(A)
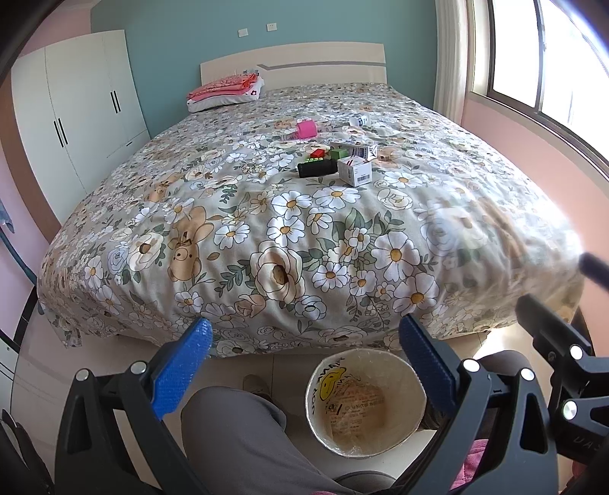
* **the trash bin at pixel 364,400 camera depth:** 59.7 centimetres
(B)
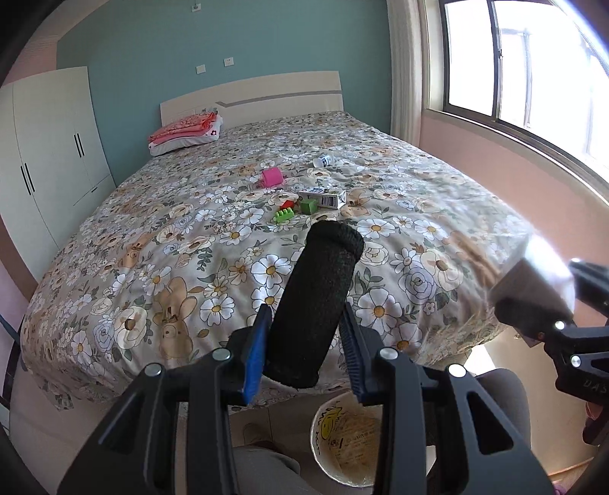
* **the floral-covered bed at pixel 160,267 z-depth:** 44.4 centimetres
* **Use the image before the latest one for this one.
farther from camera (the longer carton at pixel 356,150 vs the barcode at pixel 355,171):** the longer carton
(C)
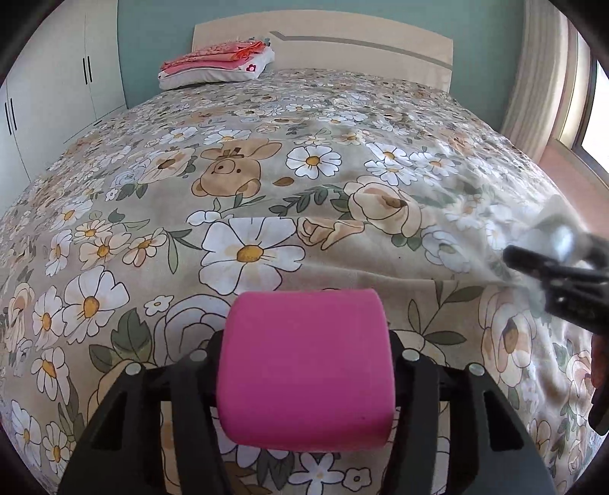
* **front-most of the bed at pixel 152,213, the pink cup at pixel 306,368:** the pink cup
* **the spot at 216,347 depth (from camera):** 8.0 centimetres
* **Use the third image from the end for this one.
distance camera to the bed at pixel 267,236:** 35.2 centimetres
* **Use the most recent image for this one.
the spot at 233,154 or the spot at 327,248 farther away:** the spot at 233,154
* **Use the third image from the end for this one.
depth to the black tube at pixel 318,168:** 47.5 centimetres
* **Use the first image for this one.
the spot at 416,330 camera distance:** 9.3 centimetres
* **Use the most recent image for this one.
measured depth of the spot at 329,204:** 20.0 centimetres
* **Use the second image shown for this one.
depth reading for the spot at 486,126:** 103.1 centimetres
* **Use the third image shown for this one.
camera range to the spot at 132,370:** 5.8 centimetres
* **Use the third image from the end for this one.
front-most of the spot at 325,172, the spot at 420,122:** the spot at 325,172
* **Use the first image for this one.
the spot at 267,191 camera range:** 43.5 centimetres
